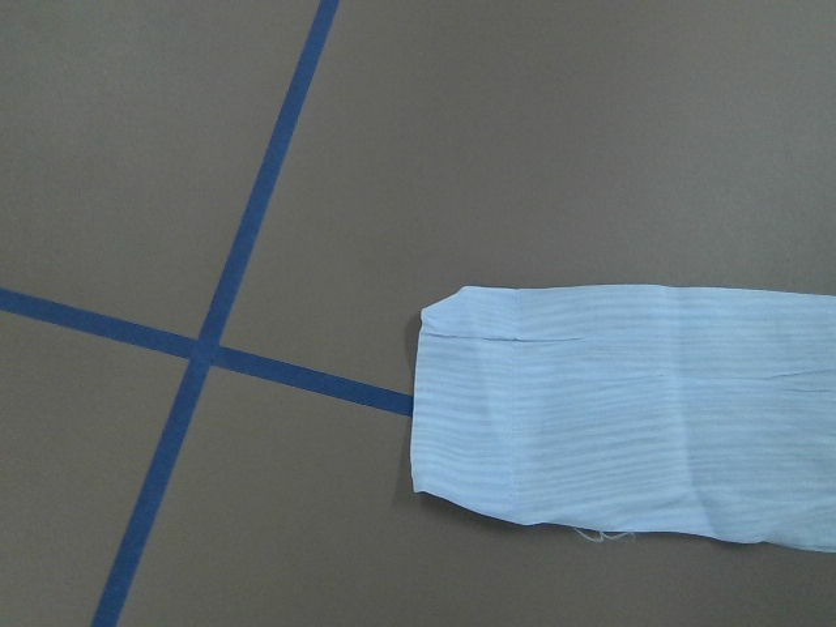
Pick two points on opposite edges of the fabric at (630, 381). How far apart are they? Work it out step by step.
True span ~ 12.2 cm
Edge pixels: (621, 530), (637, 285)
Span in the image = sqrt((637 - 621)**2 + (530 - 285)**2) = 246 px
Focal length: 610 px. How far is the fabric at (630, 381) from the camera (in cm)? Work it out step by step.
Depth = focal length * true span / span in the image = 610 * 12.2 / 246 = 30.3 cm
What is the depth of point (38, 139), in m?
0.302
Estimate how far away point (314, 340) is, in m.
0.292
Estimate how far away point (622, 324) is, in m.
0.311
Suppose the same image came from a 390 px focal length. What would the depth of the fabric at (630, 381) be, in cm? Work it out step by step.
Depth = focal length * true span / span in the image = 390 * 12.2 / 246 = 19.3 cm
